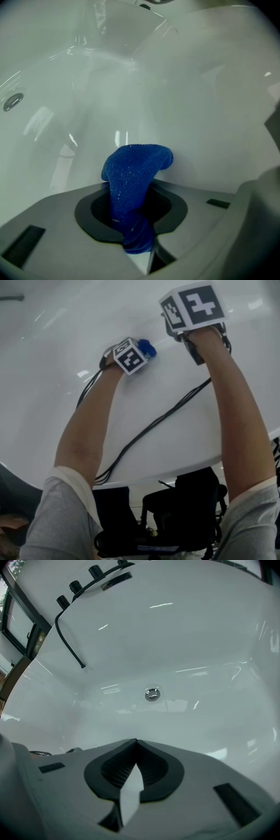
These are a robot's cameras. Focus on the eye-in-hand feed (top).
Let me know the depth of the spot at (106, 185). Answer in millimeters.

77

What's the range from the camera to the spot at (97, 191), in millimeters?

64

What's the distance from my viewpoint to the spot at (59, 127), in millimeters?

121

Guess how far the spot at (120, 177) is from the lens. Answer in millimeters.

73

